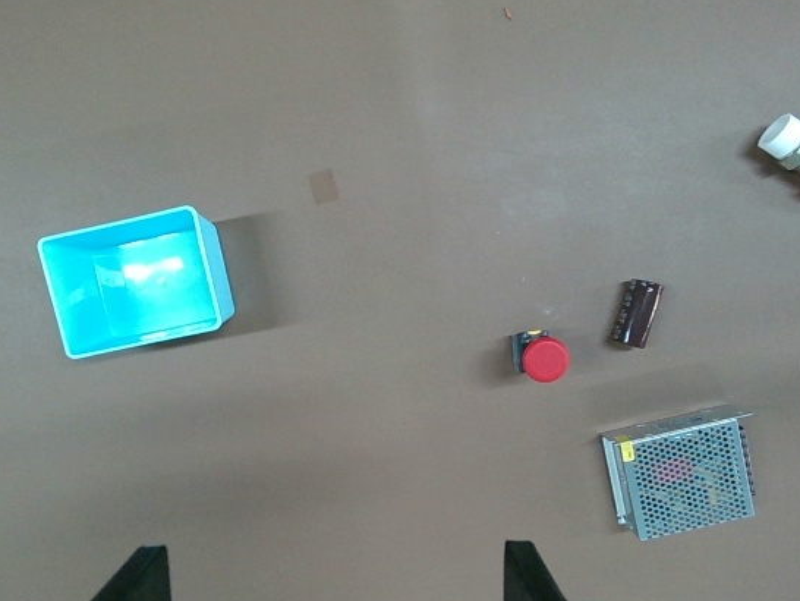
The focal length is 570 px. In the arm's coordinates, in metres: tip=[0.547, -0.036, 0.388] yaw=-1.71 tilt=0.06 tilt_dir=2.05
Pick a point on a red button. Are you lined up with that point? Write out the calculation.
Red button: pixel (544, 358)
Spot straight below the gripper: (385, 355)
Offset right in the image ≈ 0.135 m
Offset up in the image ≈ 0.008 m
Image right, in the arm's axes = (cos(yaw), sin(yaw)) = (cos(-1.71), sin(-1.71)) = (-0.139, -0.990)
Image up, in the arm's axes = (-sin(yaw), cos(yaw)) = (0.990, -0.139)
Move = offset right × image right + offset up × image up = 0.135 × (-0.139, -0.990) + 0.008 × (0.990, -0.139) = (-0.011, -0.135) m
Goal = tip + move = (0.547, -0.036) + (-0.011, -0.135) = (0.536, -0.171) m
Length of the move = √((-0.011)² + (-0.135)²) = 0.135 m
Lined up (within 0.02 m)? 0.135 ≥ 0.02, so no
